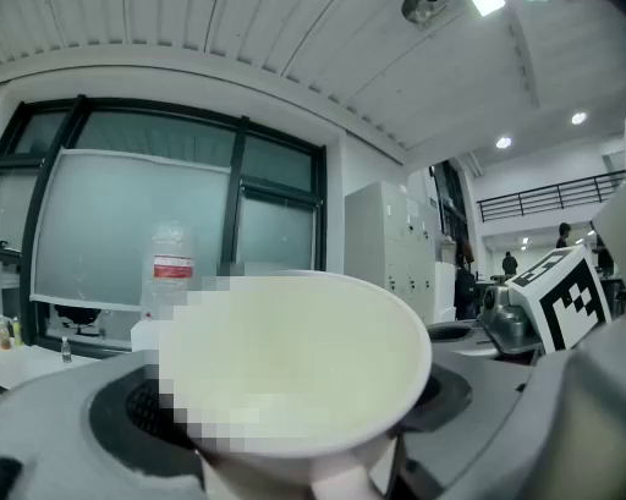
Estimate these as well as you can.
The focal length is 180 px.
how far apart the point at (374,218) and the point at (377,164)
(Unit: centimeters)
My estimate is 109.7 centimeters.
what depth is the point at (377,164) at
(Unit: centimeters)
204.8 centimeters from the camera.
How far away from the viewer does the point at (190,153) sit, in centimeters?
It's 128.8 centimeters away.
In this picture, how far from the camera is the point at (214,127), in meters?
The camera is 1.418 meters from the point at (214,127).
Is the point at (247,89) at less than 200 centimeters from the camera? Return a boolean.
true
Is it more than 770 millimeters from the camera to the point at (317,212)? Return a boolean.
true
